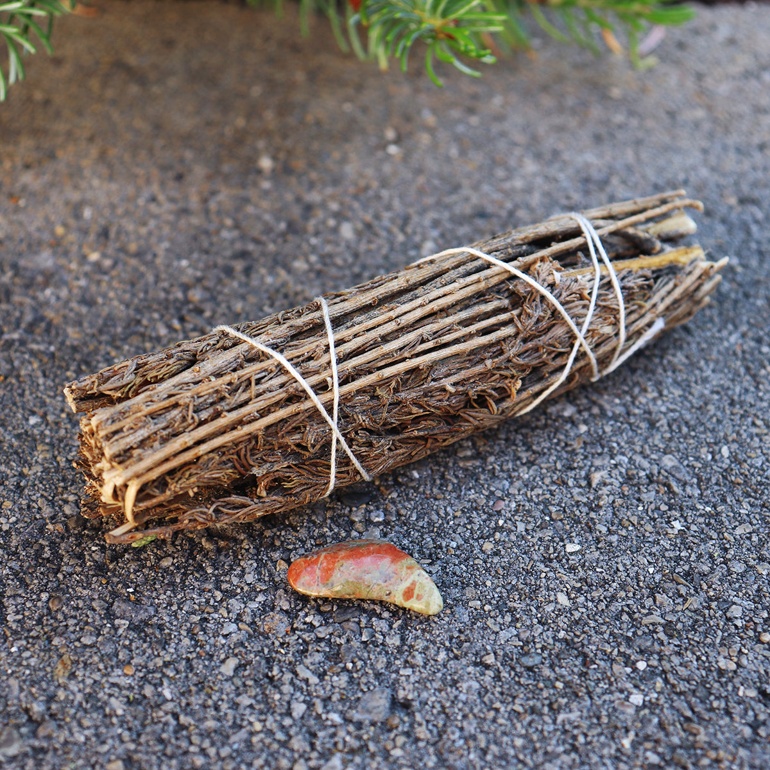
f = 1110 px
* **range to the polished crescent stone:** 195 millimetres
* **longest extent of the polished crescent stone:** 26 millimetres
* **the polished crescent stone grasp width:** 10 millimetres
